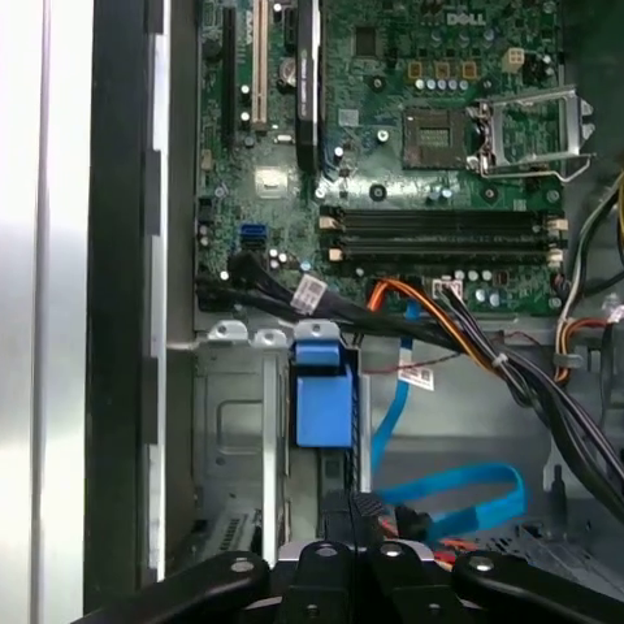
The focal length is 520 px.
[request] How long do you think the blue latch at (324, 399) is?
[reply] About 4.0 centimetres.
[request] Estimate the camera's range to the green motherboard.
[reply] Around 34.9 centimetres.
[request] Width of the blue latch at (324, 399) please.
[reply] I'd estimate 2.2 centimetres.
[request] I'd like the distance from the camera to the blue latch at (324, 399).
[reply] About 19.8 centimetres.
